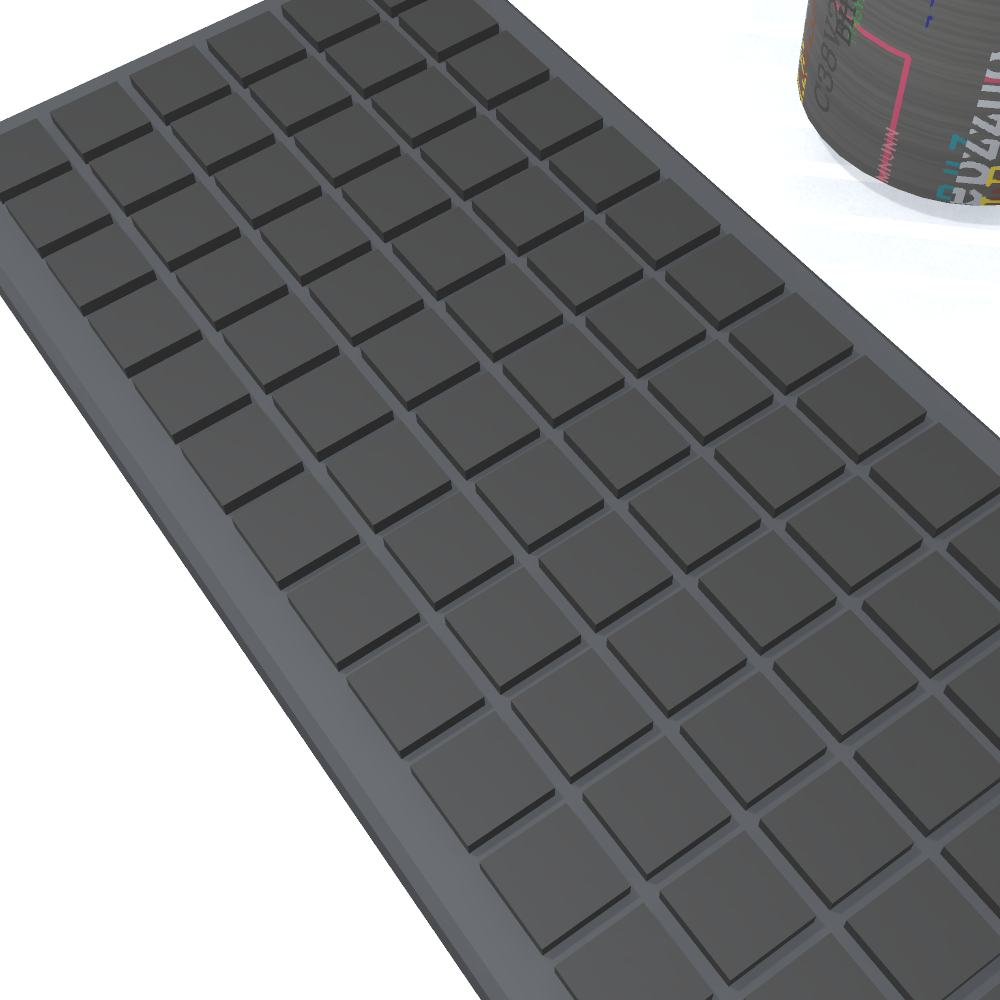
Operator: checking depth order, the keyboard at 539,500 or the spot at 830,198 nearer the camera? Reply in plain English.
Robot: The keyboard at 539,500, it seems.
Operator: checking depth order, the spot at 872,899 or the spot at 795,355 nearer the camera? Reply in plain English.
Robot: The spot at 872,899, it seems.
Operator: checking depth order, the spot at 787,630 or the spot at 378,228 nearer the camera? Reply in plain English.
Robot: The spot at 787,630, it seems.
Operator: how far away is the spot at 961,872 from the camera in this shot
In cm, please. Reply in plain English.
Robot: The camera is 22.2 centimeters from the spot at 961,872.
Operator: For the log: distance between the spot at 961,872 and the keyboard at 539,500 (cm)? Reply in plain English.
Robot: Estimated: 9.0 centimeters.
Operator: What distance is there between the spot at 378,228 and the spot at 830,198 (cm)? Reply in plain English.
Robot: ~9.7 centimeters
